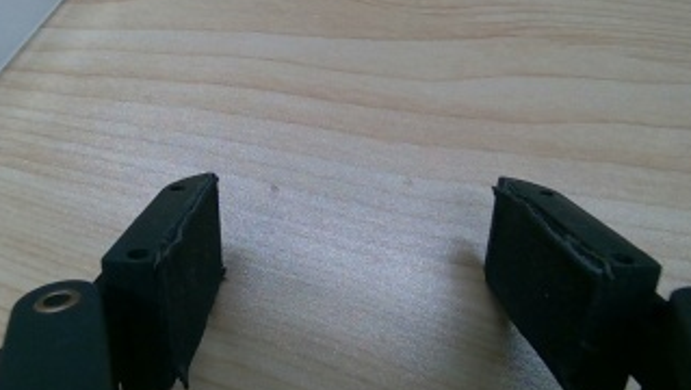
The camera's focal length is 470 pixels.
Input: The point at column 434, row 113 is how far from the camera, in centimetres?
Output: It's roughly 13.2 centimetres from the lens.
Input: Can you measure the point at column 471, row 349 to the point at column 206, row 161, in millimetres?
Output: ~77 millimetres
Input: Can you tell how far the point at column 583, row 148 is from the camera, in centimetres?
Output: Somewhere near 13.0 centimetres.
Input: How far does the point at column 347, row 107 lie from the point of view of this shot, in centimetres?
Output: 13.1 centimetres.
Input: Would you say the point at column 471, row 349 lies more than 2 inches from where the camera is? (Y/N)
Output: Y
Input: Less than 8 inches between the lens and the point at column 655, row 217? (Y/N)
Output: Y
